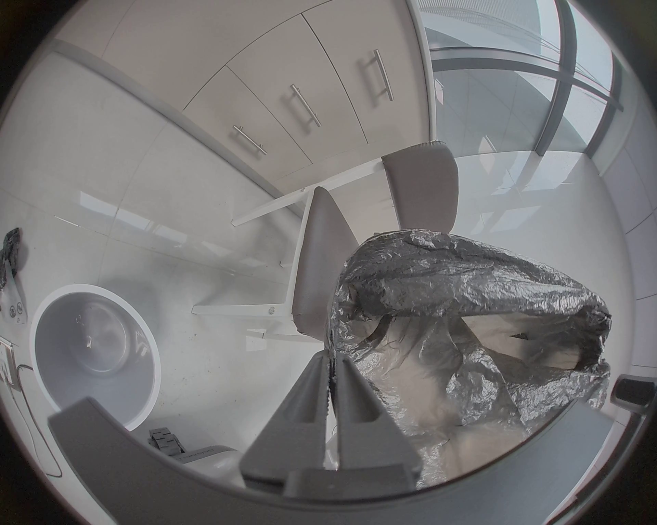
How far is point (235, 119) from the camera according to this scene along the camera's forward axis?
417 mm

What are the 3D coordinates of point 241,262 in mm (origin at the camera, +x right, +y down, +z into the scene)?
(-358, -2, 678)

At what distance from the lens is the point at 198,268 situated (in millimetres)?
507

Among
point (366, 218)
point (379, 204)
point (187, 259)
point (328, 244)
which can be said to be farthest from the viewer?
point (366, 218)

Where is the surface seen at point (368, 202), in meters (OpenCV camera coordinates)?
(0.208, -0.317, 0.888)

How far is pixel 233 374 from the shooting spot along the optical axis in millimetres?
547

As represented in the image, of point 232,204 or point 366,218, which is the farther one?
point 366,218

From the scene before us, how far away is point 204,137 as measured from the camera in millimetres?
497

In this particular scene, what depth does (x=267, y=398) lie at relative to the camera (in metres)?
0.658

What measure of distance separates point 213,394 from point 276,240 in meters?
0.736

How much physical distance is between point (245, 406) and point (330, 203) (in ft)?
2.667

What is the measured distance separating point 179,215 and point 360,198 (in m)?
0.774

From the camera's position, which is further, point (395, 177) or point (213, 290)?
point (213, 290)

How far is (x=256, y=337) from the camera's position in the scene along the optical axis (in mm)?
685

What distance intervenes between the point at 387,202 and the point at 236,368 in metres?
1.030

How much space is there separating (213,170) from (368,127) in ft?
1.968

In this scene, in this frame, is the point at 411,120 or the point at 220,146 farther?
the point at 220,146

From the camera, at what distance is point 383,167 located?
0.407m

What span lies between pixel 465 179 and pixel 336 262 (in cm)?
152.2

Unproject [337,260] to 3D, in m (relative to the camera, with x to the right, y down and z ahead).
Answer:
(0.021, -0.006, 0.430)

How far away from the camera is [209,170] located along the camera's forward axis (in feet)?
1.838

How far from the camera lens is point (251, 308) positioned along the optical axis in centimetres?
33.7

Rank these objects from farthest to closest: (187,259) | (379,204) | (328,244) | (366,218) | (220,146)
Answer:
(366,218), (379,204), (220,146), (187,259), (328,244)
